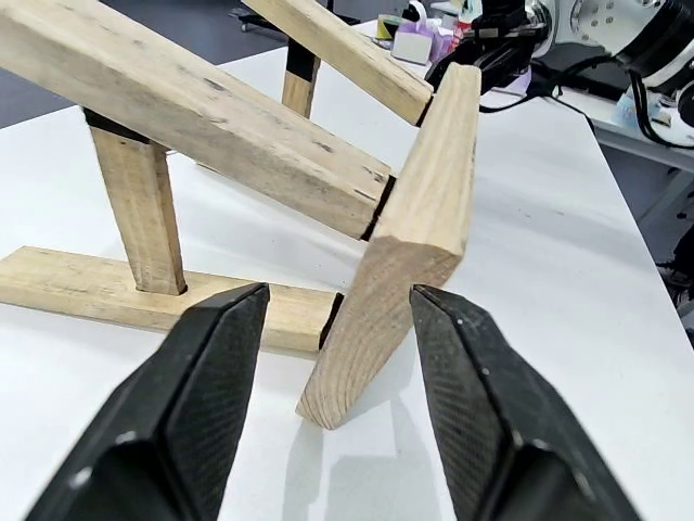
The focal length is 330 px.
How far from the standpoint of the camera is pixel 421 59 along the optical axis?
2.597 feet

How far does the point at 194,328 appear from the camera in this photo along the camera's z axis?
2.70 inches

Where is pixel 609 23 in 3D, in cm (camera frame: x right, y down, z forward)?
(21.5, -20.6, 26.2)

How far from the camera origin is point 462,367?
0.065 m

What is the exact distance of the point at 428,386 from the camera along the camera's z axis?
0.083 meters

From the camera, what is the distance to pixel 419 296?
87 mm

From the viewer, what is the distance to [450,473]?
7.2 cm

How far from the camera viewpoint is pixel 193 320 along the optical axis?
7.0 centimetres

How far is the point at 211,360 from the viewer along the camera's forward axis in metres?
0.066

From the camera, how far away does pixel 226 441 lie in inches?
3.01

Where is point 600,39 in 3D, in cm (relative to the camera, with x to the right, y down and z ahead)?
(21.4, -20.0, 27.3)
